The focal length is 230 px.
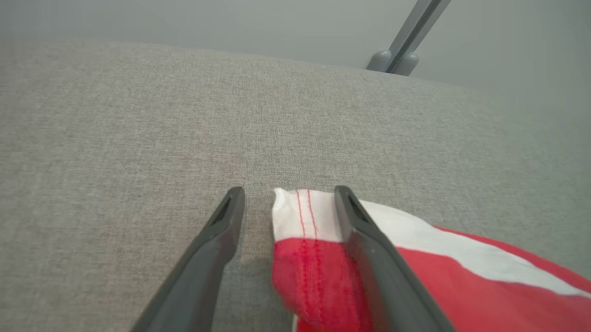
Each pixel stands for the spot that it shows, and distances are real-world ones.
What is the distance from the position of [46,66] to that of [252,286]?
7.84 inches

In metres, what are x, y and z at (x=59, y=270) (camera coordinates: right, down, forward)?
(-0.099, 0.039, 0.089)

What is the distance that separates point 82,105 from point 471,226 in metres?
0.251

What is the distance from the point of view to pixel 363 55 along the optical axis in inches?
18.67

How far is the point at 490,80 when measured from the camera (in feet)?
1.815

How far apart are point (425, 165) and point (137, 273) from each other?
17.8 centimetres

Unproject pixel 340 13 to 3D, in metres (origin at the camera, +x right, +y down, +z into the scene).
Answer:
(0.079, -0.290, 0.394)

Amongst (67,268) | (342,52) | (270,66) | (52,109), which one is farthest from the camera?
(342,52)

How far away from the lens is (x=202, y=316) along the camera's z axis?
0.061 meters

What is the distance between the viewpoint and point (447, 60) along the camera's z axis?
1.659 feet

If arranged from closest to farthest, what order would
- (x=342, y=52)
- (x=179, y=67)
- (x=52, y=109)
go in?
(x=52, y=109)
(x=179, y=67)
(x=342, y=52)

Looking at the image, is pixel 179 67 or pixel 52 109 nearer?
pixel 52 109

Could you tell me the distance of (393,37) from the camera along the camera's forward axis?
446mm

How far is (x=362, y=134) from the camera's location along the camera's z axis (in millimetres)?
162

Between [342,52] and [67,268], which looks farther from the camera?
[342,52]

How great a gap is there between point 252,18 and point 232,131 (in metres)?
0.348

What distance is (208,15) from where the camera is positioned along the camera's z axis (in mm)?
372

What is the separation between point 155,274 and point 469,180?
7.89 inches

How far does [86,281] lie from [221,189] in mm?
67

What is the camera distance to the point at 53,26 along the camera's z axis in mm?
348

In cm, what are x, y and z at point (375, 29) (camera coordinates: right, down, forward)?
(15.3, -28.3, 42.8)

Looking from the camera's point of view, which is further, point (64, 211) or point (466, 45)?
point (466, 45)

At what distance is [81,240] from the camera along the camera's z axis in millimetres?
96
